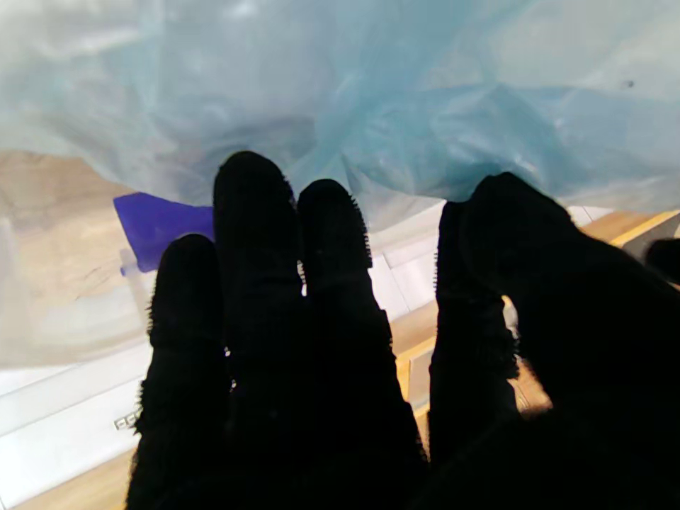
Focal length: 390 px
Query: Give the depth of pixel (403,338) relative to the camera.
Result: 0.396 meters
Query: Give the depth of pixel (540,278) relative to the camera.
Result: 0.068 meters
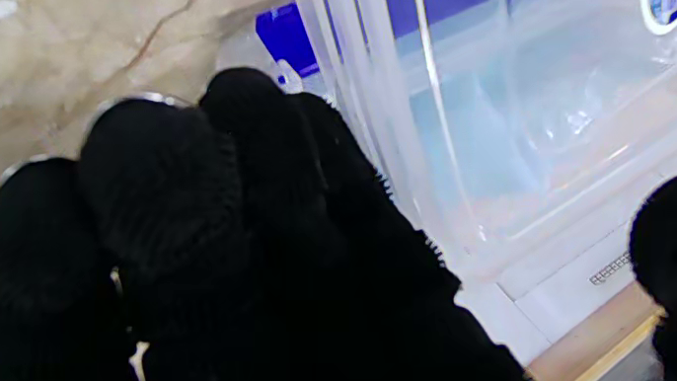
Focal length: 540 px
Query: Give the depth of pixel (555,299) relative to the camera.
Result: 0.534 meters
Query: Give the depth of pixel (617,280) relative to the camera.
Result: 0.543 meters
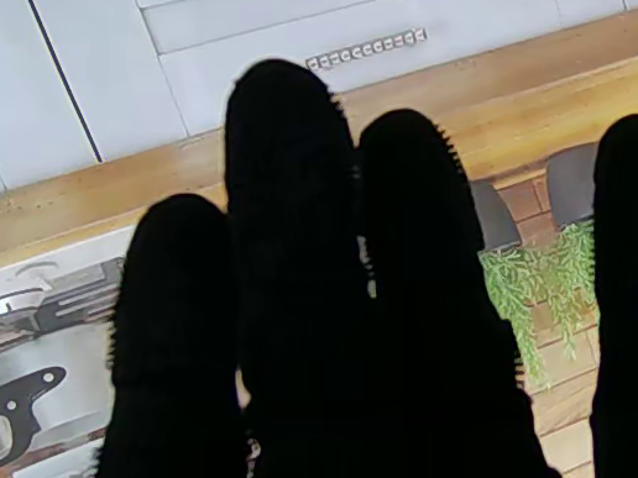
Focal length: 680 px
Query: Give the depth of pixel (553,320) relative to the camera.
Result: 0.426 meters
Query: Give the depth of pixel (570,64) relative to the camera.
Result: 0.434 meters
